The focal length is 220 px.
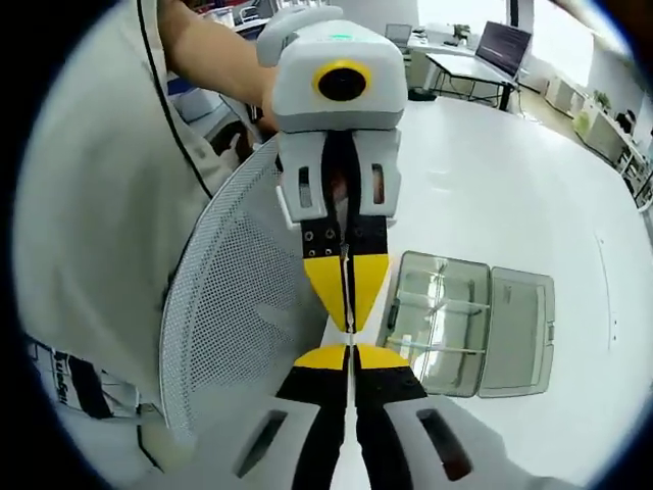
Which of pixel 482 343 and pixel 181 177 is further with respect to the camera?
pixel 482 343

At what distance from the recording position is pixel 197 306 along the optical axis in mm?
180

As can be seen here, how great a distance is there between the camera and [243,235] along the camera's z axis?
242mm

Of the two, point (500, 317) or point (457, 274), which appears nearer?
point (500, 317)

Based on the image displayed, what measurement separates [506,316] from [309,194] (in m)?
0.27

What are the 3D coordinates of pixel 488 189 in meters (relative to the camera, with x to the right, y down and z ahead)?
(0.274, -0.112, 0.331)

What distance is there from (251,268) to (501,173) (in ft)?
1.63

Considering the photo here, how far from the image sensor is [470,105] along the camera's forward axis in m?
0.50

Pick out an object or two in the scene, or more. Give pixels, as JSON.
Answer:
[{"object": "bench", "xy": [531, 154]}]

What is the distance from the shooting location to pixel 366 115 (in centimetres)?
10.3

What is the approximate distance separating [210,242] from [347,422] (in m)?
0.27

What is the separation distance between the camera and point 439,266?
0.26 metres

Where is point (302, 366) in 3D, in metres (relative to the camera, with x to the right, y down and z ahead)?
(-0.017, 0.049, 0.078)

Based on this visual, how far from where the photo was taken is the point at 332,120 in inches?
4.28

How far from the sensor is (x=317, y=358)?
8.6 cm

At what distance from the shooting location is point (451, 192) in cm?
34.0

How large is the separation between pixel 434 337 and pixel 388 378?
0.20 meters

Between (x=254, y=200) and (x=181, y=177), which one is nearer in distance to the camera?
(x=181, y=177)
